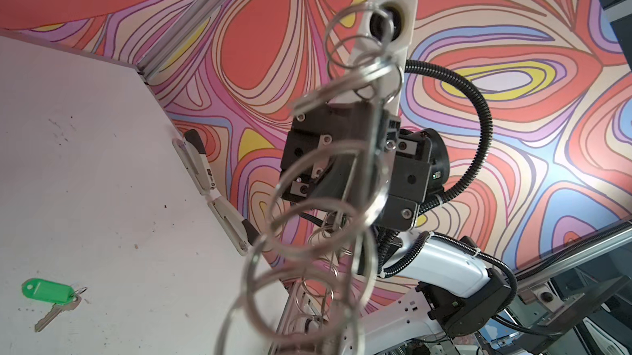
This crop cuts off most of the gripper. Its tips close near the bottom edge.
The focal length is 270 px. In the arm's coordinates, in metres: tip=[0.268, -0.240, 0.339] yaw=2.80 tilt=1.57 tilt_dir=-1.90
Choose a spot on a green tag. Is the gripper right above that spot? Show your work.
Green tag: pixel (46, 289)
Going straight down, the gripper lands: below the image
Error right in the image ≈ -0.062 m
Error up in the image ≈ 0.177 m
Image right, in the arm's axes = (cos(yaw), sin(yaw)) = (cos(2.80), sin(2.80)) = (-0.942, 0.335)
Image up, in the arm's axes = (-sin(yaw), cos(yaw)) = (-0.335, -0.942)
Move = error right * image right + error up * image up = -0.062 * (-0.942, 0.335) + 0.177 * (-0.335, -0.942) = (-0.001, -0.188) m
New position = tip + move = (0.268, -0.240) + (-0.001, -0.188) = (0.267, -0.428) m
Distance to move = sqrt((-0.001)^2 + (-0.188)^2) = 0.188 m
Lined up (within 0.02 m)? 0.188 >= 0.02, so no
